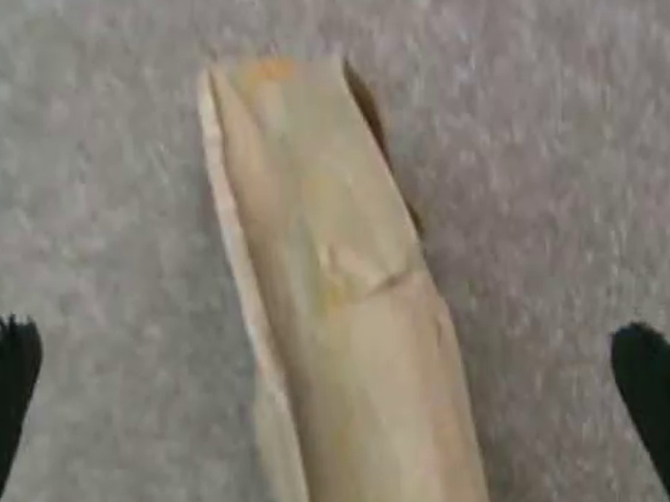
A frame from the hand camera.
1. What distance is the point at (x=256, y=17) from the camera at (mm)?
I'd say 244 mm.
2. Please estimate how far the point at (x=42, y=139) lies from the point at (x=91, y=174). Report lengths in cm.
The distance is about 2.2 cm.
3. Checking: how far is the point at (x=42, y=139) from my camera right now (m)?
0.237 m or so.
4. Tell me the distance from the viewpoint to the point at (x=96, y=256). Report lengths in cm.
Its depth is about 22.3 cm.
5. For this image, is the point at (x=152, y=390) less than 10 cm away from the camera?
No.
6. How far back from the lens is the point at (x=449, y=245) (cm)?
Approximately 21.6 cm.
